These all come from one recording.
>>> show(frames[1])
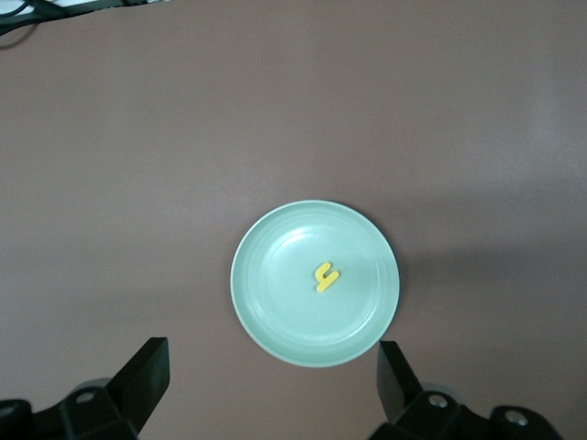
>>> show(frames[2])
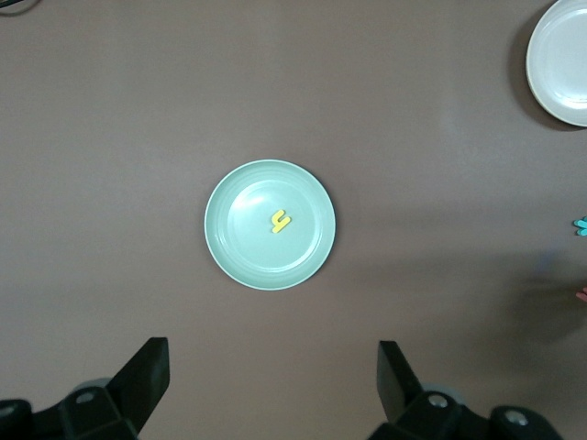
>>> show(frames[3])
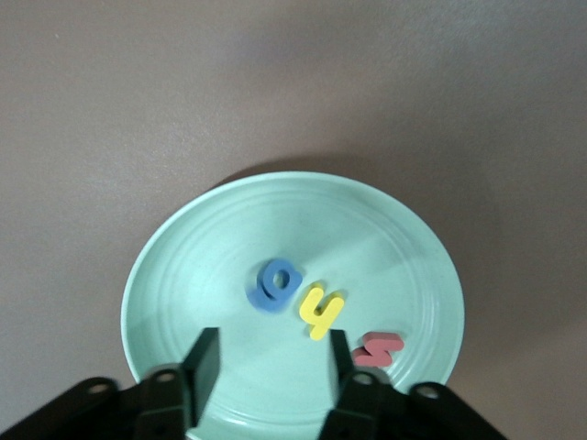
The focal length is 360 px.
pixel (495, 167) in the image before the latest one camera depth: 55.2 centimeters
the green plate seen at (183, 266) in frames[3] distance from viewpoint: 20.7 centimeters
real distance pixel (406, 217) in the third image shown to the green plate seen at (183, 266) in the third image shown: 12.9 centimeters
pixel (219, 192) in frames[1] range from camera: 45.1 centimeters
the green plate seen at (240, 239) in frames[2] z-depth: 56.1 centimeters
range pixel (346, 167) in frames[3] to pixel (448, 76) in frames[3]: 7.2 centimeters
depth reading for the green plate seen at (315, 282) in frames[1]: 43.6 centimeters
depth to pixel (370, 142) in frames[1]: 42.5 centimeters
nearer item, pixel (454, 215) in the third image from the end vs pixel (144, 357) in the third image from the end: pixel (144, 357) in the third image from the end
